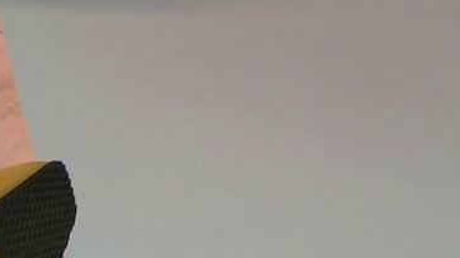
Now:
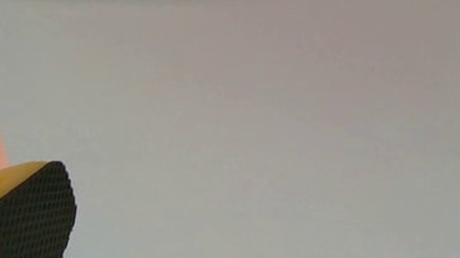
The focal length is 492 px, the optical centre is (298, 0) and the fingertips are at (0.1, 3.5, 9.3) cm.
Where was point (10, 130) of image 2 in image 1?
[41, 141]
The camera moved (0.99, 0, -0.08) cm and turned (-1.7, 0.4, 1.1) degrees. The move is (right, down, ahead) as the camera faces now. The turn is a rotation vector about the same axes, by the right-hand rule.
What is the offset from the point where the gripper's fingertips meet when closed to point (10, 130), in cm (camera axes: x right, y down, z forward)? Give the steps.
Same point in image 1: (41, 141)
Lens distortion: small
Without the rotation = (41, 141) rotated by (1.7, -0.4, -1.1) degrees = (41, 131)
Parallax in x = 41 − 10 = 31 px
Pixels from centre = 41 − 298 = -257 px
Depth = (focal length × move right − pixels from centre × move ahead) ÷ parallax = (492 × 0.99 − (-257) × (-0.08)) ÷ 31 = (487.08 − 20.56) ÷ 31 = 466.52 ÷ 31 = 15.0 cm
Right of the camera = (x − centre x) × depth ÷ focal length = (10 − 298) × 15.0 ÷ 492 = -8.8 cm
Down from the camera = (y − centre y) × depth ÷ focal length = (130 − 0) × 15.0 ÷ 492 = 4.0 cm
From the fingertips = (right, down, depth) − fingertips = (-8.8, 4.0, 15.0) − (0.1, 3.5, 9.3) = (-8.9, 0.5, 5.7) cm
Would the fingertips close on that exact spot? no
